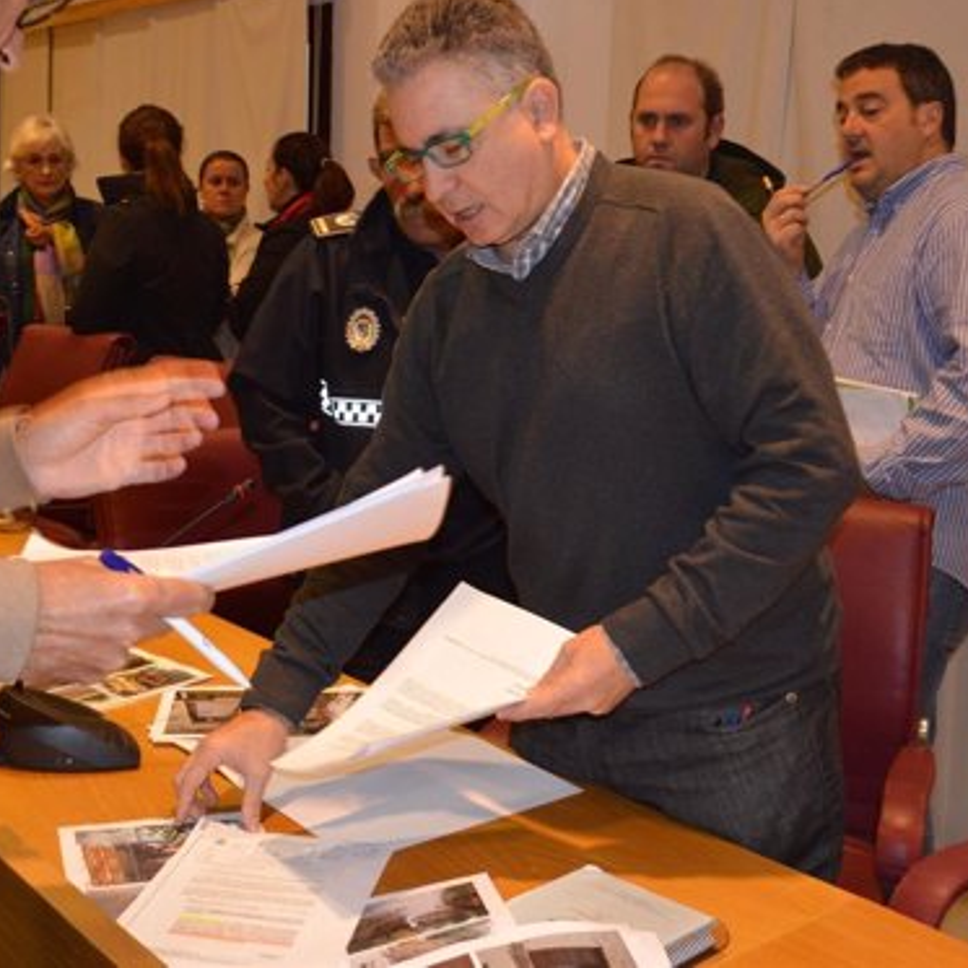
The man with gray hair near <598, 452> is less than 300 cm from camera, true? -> yes
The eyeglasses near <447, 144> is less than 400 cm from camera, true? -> yes
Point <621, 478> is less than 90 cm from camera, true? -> no
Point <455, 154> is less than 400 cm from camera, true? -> yes
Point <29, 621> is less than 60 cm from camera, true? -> no
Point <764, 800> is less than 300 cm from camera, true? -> yes
